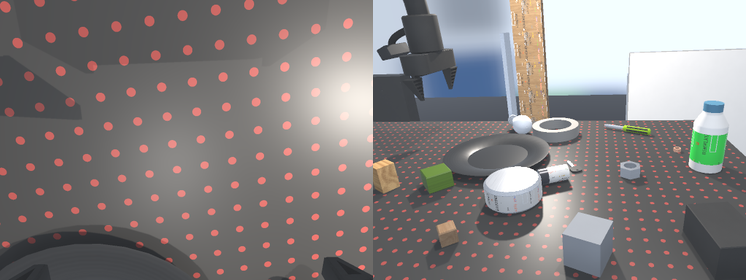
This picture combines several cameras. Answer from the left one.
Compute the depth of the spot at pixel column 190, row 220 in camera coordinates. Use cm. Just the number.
22.9
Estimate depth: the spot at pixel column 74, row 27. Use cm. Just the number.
17.7
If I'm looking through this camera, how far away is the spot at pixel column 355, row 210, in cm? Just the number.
23.3
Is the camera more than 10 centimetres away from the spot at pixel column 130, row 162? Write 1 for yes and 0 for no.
1
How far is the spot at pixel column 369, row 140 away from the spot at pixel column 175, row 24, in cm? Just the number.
15.7
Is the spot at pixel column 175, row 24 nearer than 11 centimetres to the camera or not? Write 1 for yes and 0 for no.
0
